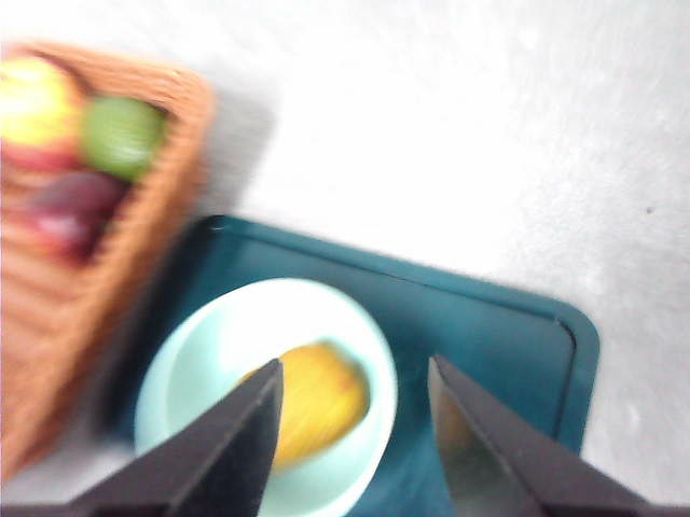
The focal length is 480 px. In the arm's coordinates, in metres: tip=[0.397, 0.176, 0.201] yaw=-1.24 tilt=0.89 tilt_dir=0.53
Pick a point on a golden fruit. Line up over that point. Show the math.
Golden fruit: at (318, 400)
Going straight down, the gripper lands at: (425, 453)
Offset right in the image ≈ -0.048 m
Offset up in the image ≈ 0.021 m
Image right, in the arm's axes = (cos(yaw), sin(yaw)) = (cos(-1.24), sin(-1.24)) = (0.325, -0.946)
Image up, in the arm's axes = (-sin(yaw), cos(yaw)) = (0.946, 0.325)
Move = offset right × image right + offset up × image up = -0.048 × (0.325, -0.946) + 0.021 × (0.946, 0.325) = (0.004, 0.052) m
Target = tip + move = (0.397, 0.176) + (0.004, 0.052) = (0.401, 0.228) m
Length of the move = √(0.004² + 0.052²) = 0.052 m
Lined up to begin with (within 0.02 m)? 0.052 ≥ 0.02, so no
